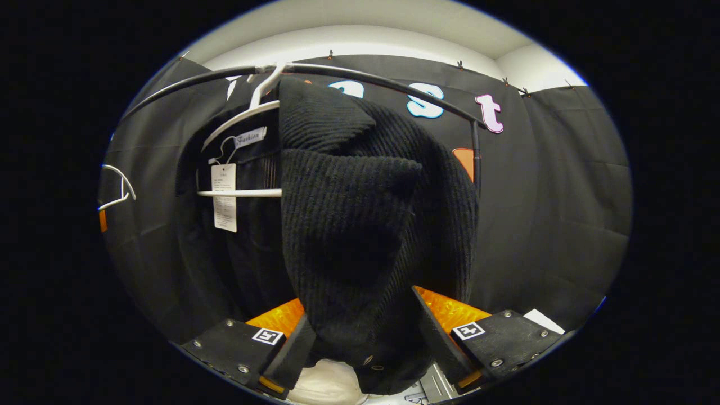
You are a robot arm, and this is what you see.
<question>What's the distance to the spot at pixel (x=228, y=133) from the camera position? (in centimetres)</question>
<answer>15.4 cm.</answer>
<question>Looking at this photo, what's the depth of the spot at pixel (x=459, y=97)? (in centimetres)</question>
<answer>The camera is 68.5 cm from the spot at pixel (x=459, y=97).</answer>
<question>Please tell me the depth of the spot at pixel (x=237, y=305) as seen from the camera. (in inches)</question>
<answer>It's about 7.4 in away.</answer>
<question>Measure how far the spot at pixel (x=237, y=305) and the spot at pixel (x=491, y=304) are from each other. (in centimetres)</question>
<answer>The distance is about 147.9 cm.</answer>
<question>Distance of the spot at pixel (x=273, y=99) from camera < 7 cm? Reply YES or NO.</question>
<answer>NO.</answer>
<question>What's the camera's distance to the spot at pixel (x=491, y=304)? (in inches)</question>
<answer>33.2 in or so.</answer>
